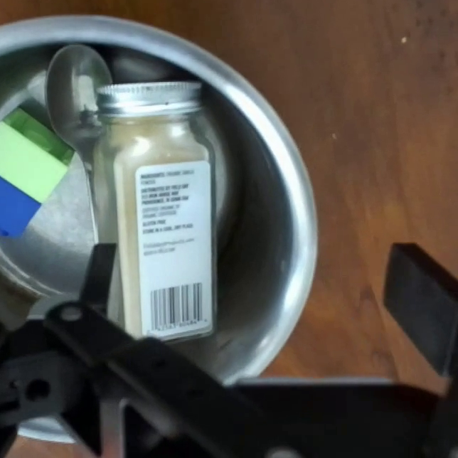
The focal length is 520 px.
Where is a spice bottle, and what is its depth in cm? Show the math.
Pixel: (164, 231)
Endpoints: (97, 212), (213, 209)
Span in pixels = √((213 - 97)² + (212 - 209)²) = 116 px
Real span ≈ 4.7 cm
Distance = focal length · real span / span in pixels = 520 · 4.7 / 116 = 21.1 cm
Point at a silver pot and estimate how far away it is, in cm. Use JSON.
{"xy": [303, 231], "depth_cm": 17.0}
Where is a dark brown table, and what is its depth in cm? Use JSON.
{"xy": [410, 124], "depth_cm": 24.9}
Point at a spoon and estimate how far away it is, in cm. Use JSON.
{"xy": [75, 99], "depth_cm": 19.9}
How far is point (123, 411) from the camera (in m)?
0.094
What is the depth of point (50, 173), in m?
0.209
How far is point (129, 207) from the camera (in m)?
0.195
